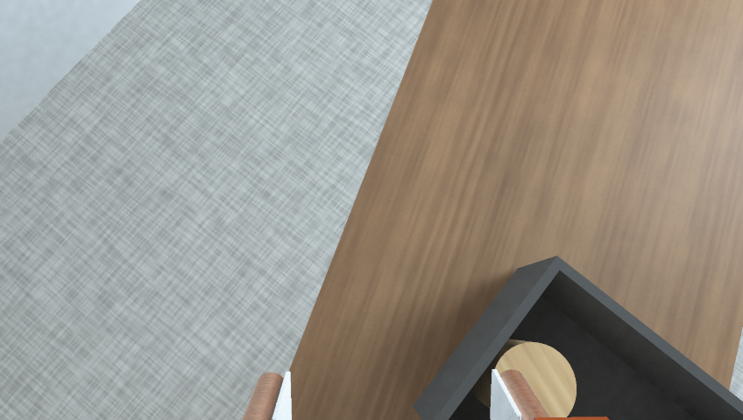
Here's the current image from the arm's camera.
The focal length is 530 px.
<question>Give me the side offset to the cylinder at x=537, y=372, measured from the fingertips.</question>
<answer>Should be 7.6 centimeters right.</answer>
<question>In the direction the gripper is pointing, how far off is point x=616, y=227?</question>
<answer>It's 16.0 centimeters.</answer>
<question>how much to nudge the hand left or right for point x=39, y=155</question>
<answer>Should be 21.4 centimeters left.</answer>
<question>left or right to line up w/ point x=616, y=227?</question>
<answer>The answer is right.</answer>
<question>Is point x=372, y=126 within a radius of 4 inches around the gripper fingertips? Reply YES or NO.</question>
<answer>NO.</answer>
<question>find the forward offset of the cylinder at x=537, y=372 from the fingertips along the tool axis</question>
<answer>7.1 centimeters forward.</answer>
